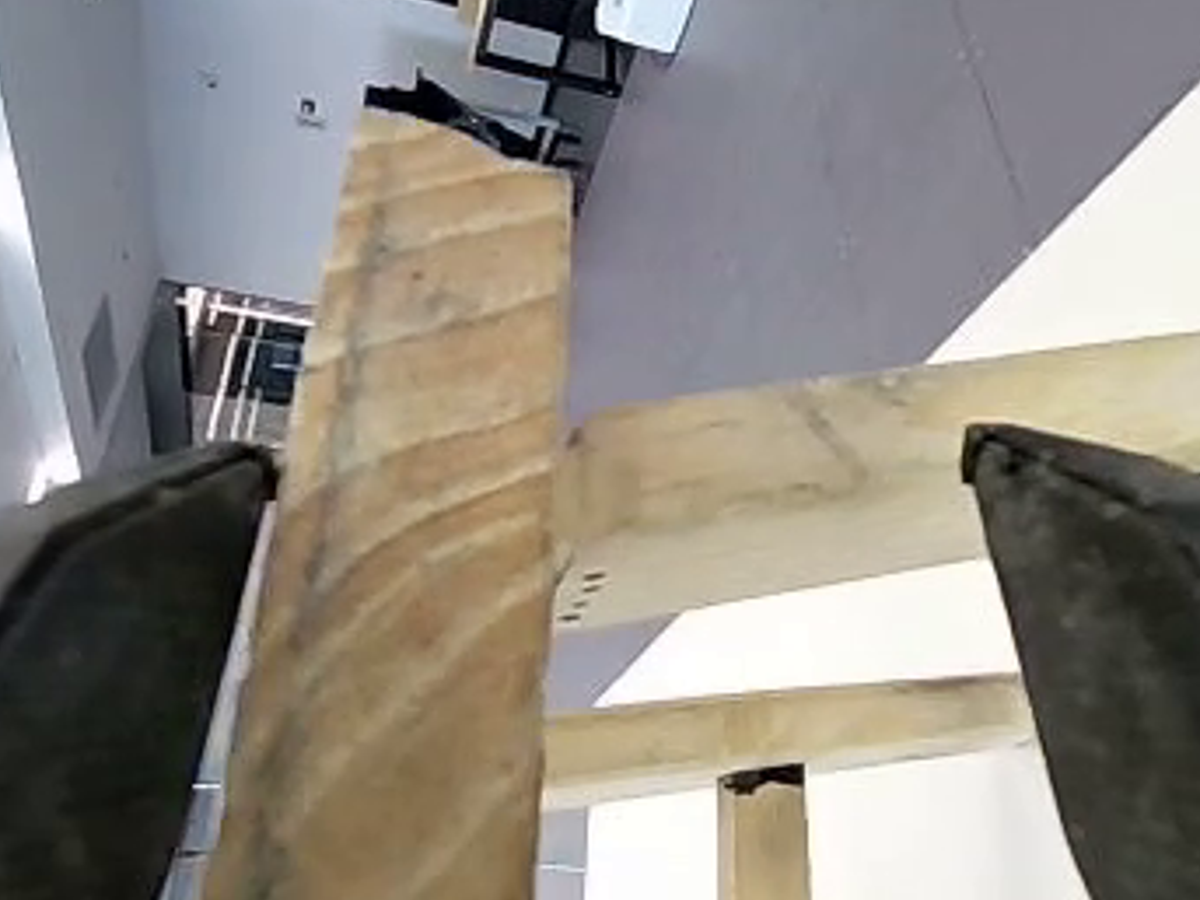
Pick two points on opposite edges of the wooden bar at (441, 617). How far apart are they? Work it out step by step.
Actual size: about 2.2 cm
Opposite edges: (264, 605), (547, 625)
Size in the image = sqrt((547 - 264)^2 + (625 - 605)^2) = 284 px
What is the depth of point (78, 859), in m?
0.066
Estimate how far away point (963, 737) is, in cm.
24.7
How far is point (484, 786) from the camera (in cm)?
7.8
